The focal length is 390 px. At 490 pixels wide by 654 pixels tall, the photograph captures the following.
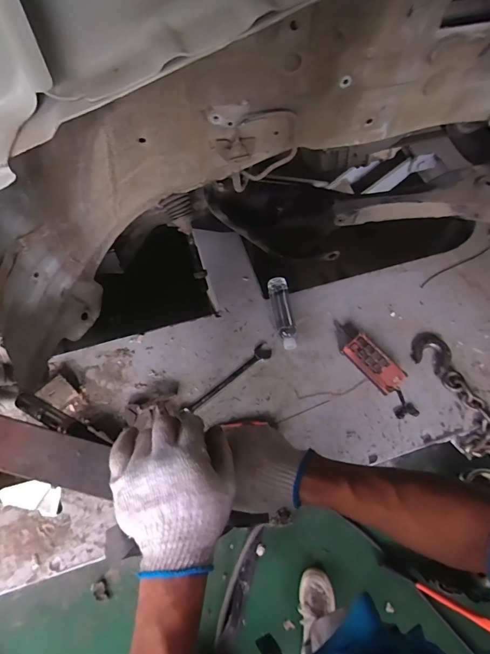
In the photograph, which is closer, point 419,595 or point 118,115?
point 118,115

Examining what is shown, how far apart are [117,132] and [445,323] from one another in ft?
3.242

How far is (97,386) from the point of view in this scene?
1.002 m

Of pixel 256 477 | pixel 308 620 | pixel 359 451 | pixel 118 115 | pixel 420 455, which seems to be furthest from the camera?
pixel 420 455

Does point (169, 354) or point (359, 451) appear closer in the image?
point (359, 451)

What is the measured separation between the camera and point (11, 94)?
13.9 cm

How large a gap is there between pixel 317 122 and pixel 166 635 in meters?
0.604

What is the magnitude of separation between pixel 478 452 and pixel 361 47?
39.81 inches

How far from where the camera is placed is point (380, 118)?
57.8cm

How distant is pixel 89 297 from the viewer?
2.210ft

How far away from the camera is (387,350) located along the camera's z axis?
106.6 cm

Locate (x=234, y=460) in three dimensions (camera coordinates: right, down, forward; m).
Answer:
(-0.011, 0.143, 0.413)

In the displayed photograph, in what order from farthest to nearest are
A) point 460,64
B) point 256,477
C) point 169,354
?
point 169,354
point 460,64
point 256,477

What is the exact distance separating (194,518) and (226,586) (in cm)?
115.7

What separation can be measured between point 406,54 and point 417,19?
0.139 feet

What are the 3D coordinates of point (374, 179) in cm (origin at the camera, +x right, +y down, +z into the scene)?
(54.2, -61.9, 161.8)

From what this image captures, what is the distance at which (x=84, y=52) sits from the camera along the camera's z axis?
13.5cm

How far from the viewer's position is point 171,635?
11.77 inches

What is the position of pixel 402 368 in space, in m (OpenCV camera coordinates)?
(0.418, 0.109, 1.021)

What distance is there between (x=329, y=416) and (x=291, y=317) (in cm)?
28.5

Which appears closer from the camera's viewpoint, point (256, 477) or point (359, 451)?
point (256, 477)

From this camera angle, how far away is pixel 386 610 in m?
1.262

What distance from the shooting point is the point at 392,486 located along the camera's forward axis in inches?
16.21
